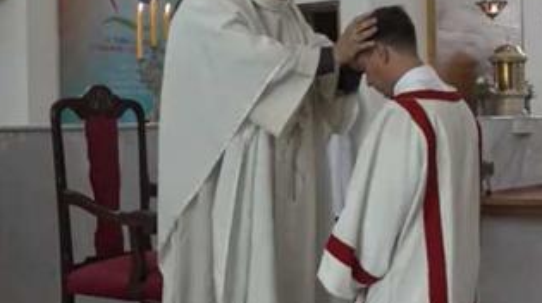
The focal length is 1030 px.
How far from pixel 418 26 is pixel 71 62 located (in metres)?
3.96

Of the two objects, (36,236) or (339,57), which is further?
(36,236)

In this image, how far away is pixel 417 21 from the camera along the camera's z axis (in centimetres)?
1090

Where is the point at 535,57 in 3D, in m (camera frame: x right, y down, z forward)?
(3.56, -1.26, 13.65)

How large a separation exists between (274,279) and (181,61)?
2.38 ft

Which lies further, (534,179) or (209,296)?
(534,179)

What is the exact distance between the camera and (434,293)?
2.58m

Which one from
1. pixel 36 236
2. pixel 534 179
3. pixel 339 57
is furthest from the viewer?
pixel 534 179

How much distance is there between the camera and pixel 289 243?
3198 mm

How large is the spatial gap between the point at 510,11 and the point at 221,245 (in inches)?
405

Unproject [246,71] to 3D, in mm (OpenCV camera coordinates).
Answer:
(-70, -235, 3022)

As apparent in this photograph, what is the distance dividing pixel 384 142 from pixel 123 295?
48.4 inches

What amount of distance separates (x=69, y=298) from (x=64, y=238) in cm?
22

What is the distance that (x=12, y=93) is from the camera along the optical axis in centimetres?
851

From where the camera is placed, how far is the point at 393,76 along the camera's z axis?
8.94ft

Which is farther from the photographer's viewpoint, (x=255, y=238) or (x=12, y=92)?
(x=12, y=92)

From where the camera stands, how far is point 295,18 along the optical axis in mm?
3347

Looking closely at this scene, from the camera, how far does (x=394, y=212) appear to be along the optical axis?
8.44 feet

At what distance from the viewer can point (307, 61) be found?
9.84 ft

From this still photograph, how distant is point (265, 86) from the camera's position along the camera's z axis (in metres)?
3.01

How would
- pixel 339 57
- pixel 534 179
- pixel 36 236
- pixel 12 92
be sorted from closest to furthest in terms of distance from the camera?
1. pixel 339 57
2. pixel 36 236
3. pixel 12 92
4. pixel 534 179

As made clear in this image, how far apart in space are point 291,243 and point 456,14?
871 centimetres

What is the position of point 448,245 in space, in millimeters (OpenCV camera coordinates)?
(449, 237, 2596)
